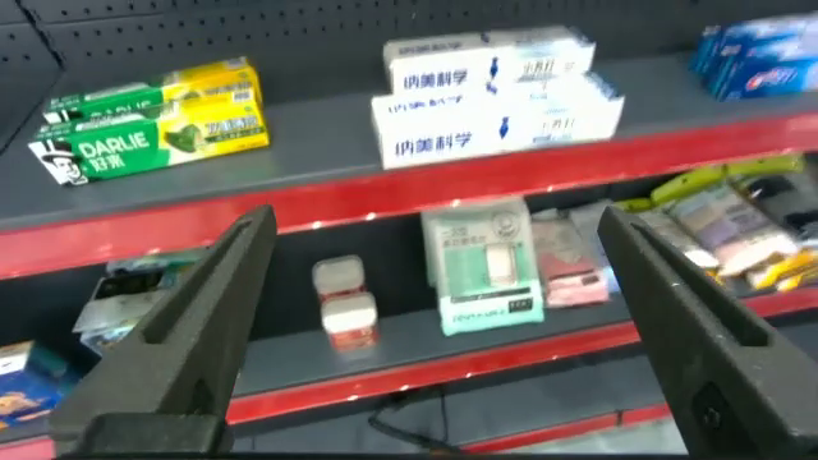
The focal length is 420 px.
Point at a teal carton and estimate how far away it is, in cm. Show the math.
Location: (483, 275)
Opposite edges: (430, 274), (535, 258)
Apparent size = sqrt((535 - 430)**2 + (274 - 258)**2) = 106 px
True size ~ 18.0 cm
Distance = focal length * true size / apparent size = 420 * 18.0 / 106 = 71.3 cm
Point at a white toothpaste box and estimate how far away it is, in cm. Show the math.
Location: (458, 61)
Opposite edges: (386, 68), (594, 48)
Apparent size = sqrt((594 - 386)**2 + (68 - 48)**2) = 209 px
True size ~ 21.8 cm
Distance = focal length * true size / apparent size = 420 * 21.8 / 209 = 43.8 cm
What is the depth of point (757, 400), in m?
0.067
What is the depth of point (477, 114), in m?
0.362
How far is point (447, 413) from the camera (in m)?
0.972
